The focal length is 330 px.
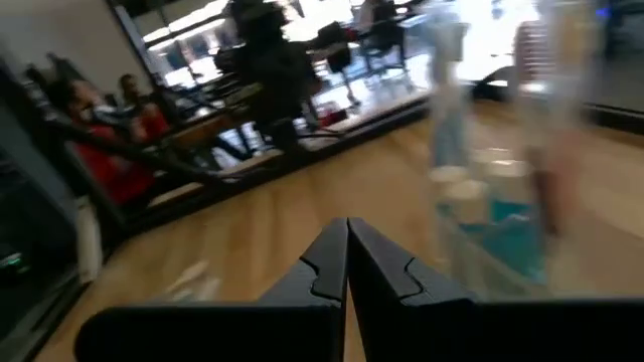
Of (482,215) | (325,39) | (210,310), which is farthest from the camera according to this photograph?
(325,39)

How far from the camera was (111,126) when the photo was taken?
151.9cm

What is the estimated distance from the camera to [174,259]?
47.1cm

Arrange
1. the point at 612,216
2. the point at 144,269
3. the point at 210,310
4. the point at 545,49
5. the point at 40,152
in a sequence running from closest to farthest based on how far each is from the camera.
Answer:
the point at 210,310, the point at 545,49, the point at 612,216, the point at 144,269, the point at 40,152

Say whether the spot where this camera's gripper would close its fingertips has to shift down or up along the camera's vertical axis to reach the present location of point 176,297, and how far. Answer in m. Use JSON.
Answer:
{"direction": "down", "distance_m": 0.122}

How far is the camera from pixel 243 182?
600mm

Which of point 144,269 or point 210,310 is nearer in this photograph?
point 210,310

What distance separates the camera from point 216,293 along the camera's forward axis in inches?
14.35

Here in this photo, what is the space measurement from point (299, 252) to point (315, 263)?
0.316 meters

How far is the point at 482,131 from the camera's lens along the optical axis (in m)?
0.478

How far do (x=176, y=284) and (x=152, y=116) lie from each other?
1661 millimetres

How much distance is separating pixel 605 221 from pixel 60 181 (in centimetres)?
72.5

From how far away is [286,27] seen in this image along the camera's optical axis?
0.412 meters

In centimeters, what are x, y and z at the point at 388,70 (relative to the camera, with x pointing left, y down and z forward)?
(-80.0, -124.2, 380.9)

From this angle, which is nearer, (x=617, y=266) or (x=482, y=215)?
(x=482, y=215)

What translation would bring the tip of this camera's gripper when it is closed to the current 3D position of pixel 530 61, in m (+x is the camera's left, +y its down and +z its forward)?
(-0.098, -0.078, 0.058)

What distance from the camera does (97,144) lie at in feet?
1.768

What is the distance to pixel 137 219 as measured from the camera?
24.49 inches

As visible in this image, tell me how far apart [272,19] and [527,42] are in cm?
32.1

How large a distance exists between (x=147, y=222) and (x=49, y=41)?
353.0 centimetres

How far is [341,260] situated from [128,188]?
1878 millimetres

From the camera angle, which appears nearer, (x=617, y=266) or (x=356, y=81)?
(x=617, y=266)

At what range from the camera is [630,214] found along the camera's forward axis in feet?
0.859

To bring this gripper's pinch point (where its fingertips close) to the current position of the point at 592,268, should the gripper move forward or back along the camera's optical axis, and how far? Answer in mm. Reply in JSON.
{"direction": "forward", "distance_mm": 125}

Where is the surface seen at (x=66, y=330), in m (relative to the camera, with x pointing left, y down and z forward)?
(0.317, 0.192, 0.406)

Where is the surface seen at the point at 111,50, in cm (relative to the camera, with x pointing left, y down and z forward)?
(198.6, -120.5, 308.6)

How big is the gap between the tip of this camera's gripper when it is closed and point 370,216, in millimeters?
288
